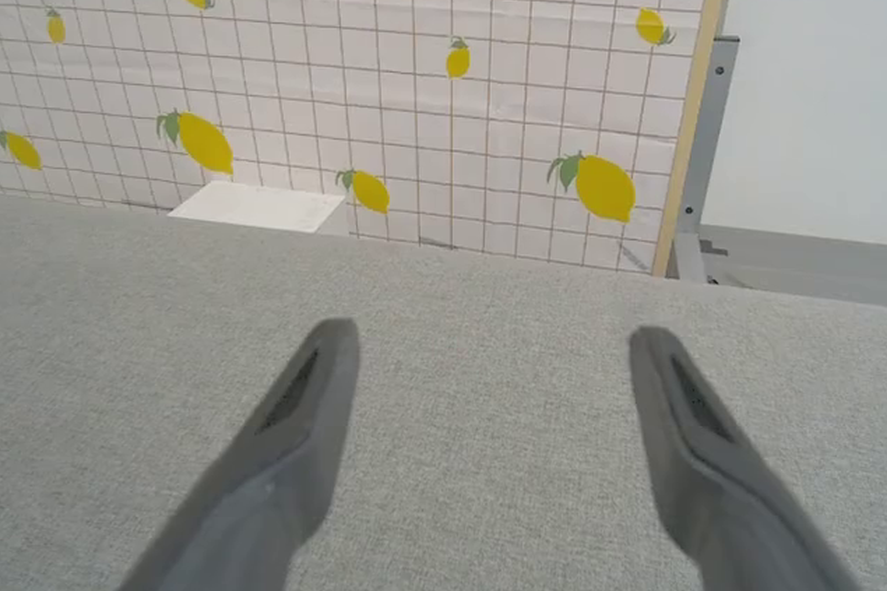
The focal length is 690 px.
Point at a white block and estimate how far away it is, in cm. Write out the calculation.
Location: (228, 201)
Opposite edges: (192, 198), (347, 216)
Size in pixels = √((347 − 192)² + (216 − 198)²) = 156 px
True size ≈ 23.1 cm
Distance = focal length × true size ÷ size in pixels = 690 × 23.1 ÷ 156 = 102.2 cm
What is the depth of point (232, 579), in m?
0.068
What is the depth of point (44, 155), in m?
1.099
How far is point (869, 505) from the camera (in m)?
0.281
